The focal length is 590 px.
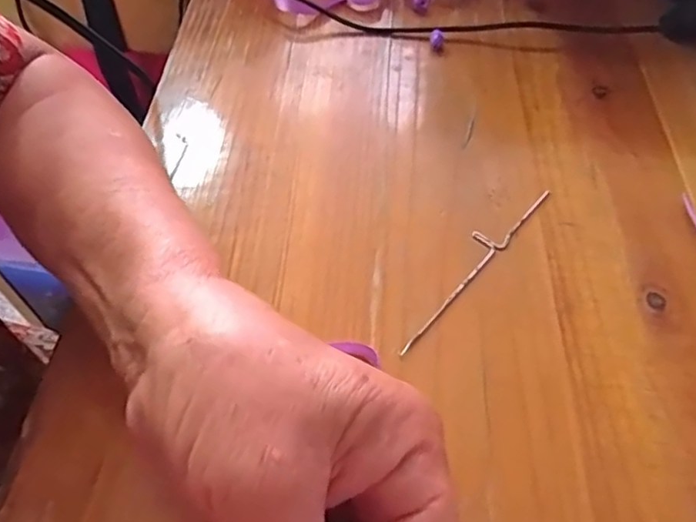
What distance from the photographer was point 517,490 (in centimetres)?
22.5

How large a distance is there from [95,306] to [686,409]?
0.23 metres

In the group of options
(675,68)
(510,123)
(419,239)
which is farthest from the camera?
(675,68)

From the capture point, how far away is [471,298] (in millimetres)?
273

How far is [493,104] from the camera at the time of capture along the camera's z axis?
1.162ft

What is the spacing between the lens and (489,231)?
11.58 inches

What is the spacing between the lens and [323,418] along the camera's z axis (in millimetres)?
146

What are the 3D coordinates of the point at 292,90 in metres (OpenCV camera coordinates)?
(-0.034, -0.105, 0.362)

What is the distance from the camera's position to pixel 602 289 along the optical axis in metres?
0.28

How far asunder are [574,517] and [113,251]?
19.1 cm

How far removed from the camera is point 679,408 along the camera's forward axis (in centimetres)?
24.3

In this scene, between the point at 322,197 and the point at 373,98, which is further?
the point at 373,98

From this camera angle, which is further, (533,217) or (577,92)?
(577,92)

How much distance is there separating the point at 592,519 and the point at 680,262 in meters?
0.14

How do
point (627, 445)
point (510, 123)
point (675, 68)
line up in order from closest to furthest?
1. point (627, 445)
2. point (510, 123)
3. point (675, 68)

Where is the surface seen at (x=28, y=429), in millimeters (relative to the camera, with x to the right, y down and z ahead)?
(-129, 68, 247)

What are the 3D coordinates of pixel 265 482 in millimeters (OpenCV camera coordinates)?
(-18, 50, 135)

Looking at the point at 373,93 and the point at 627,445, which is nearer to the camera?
the point at 627,445

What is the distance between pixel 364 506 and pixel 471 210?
18.5 cm

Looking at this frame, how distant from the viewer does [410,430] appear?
152 millimetres

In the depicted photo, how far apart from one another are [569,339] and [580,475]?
6.0cm

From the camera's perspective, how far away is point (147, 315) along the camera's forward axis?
16.9cm

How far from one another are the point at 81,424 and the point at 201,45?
0.855 ft
